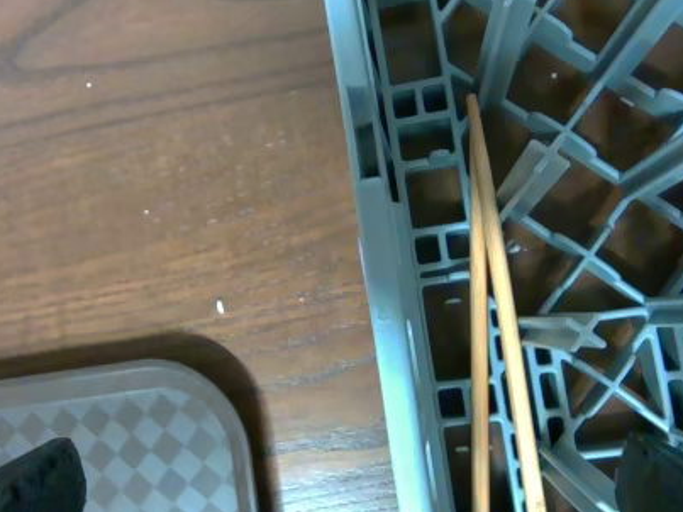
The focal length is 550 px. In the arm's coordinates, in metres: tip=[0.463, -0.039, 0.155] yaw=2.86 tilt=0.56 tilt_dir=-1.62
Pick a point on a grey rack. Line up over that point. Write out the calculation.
Grey rack: pixel (631, 338)
Spot straight below the gripper: (390, 398)
Offset right in the picture ≈ 0.101 m
Offset up in the picture ≈ 0.028 m
Picture right, in the arm's axes = (cos(yaw), sin(yaw)) = (cos(2.86), sin(2.86)) = (-0.961, 0.278)
Picture up, in the arm's axes = (-sin(yaw), cos(yaw)) = (-0.278, -0.961)
Move = offset right × picture right + offset up × picture up = 0.101 × (-0.961, 0.278) + 0.028 × (-0.278, -0.961) = (-0.105, 0.001) m
Goal = tip + move = (0.463, -0.039) + (-0.105, 0.001) = (0.358, -0.038) m
Length of the move = √((-0.105)² + 0.001²) = 0.105 m
Already lined up (within 0.02 m)? 0.105 ≥ 0.02, so no
